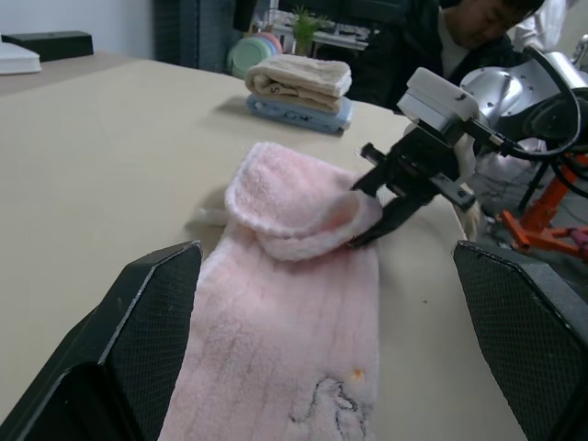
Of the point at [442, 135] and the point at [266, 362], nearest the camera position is the point at [266, 362].
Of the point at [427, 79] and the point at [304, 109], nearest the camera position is the point at [427, 79].
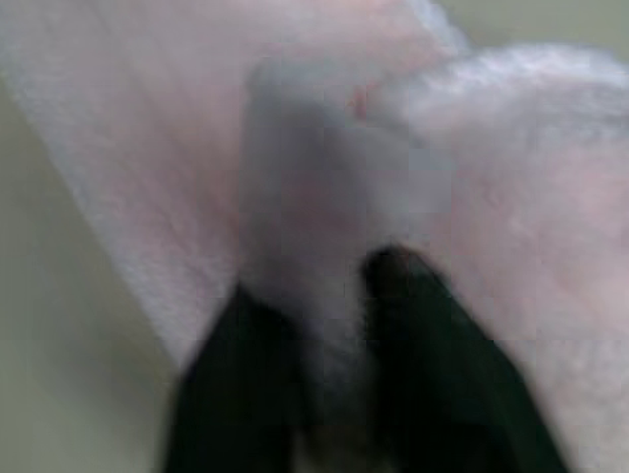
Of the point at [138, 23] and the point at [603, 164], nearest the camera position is the point at [603, 164].
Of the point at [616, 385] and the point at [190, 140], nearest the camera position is the point at [616, 385].
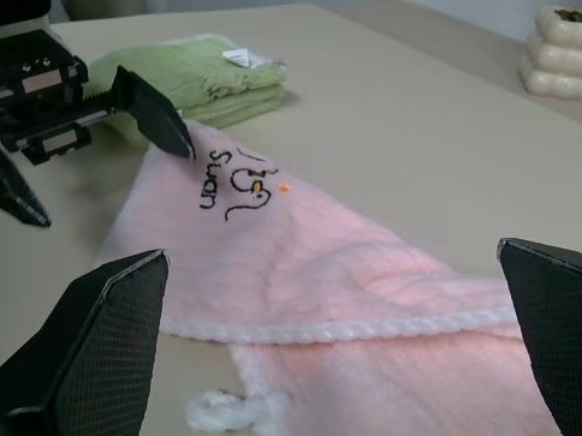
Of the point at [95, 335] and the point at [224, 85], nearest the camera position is the point at [95, 335].
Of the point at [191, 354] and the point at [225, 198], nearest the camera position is the point at [191, 354].
